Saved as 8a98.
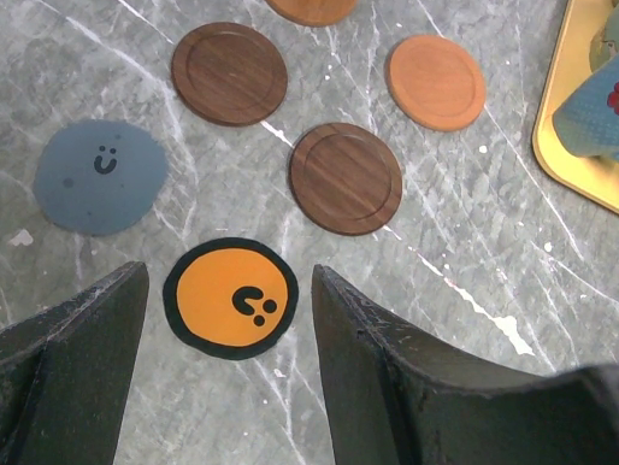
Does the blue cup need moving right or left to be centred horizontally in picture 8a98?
Left.
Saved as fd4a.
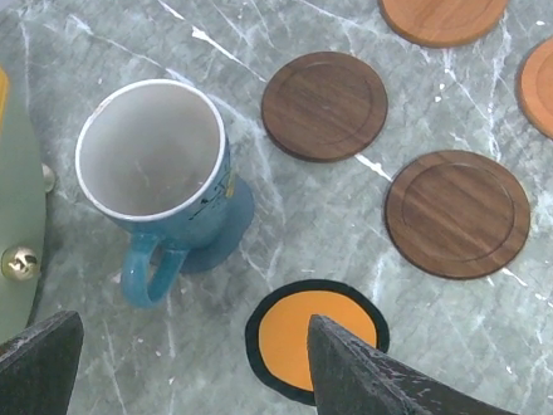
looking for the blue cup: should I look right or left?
Left.
